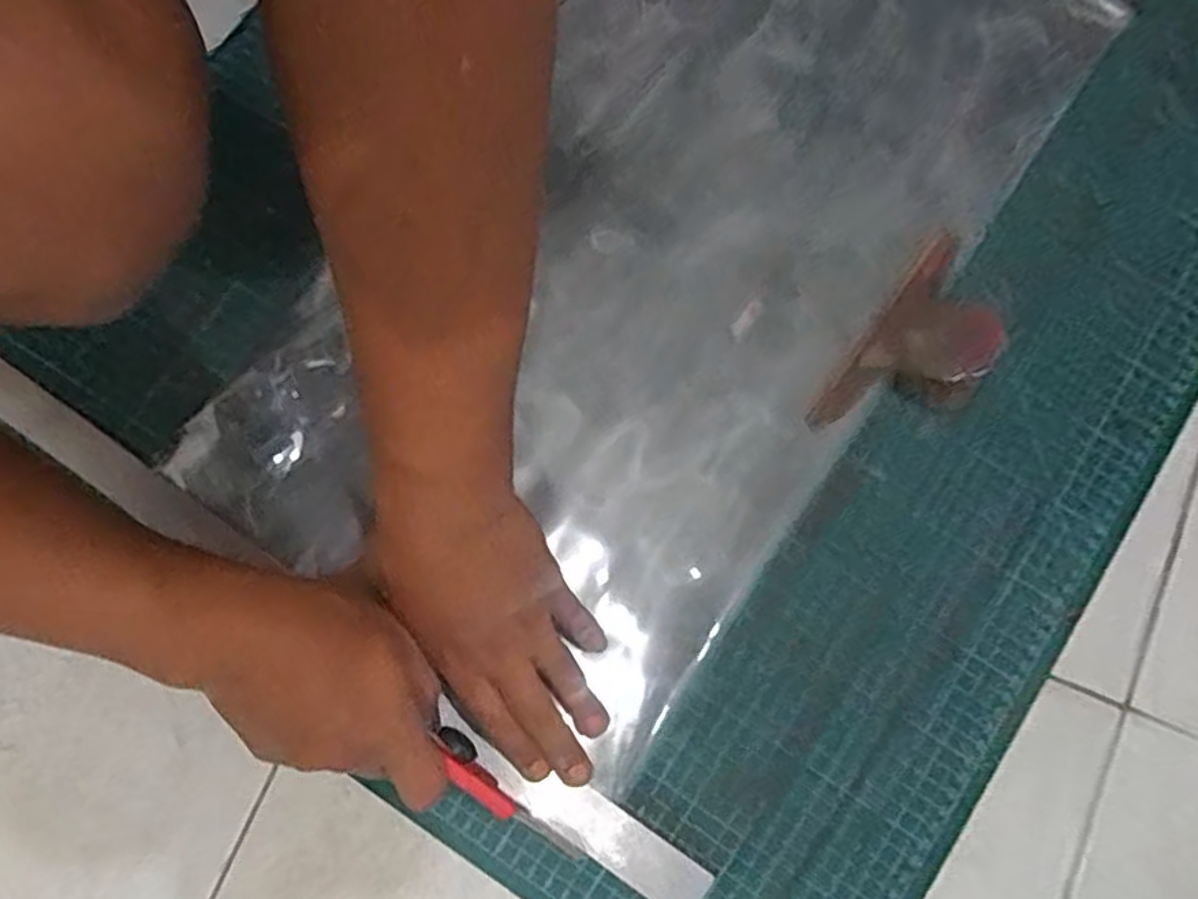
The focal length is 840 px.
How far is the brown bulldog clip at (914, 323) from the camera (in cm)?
47.1
